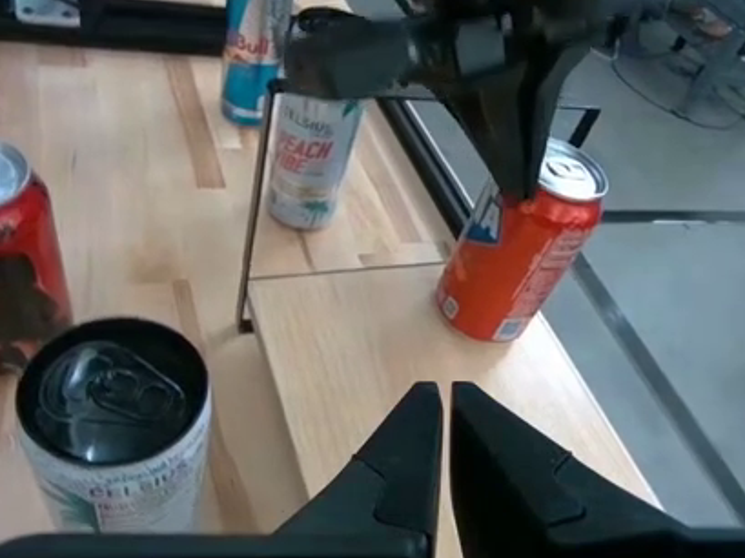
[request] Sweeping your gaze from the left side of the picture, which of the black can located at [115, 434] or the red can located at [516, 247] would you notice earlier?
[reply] the black can
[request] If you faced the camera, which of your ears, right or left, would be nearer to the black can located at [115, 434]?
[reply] right
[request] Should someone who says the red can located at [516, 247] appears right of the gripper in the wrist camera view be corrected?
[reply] no
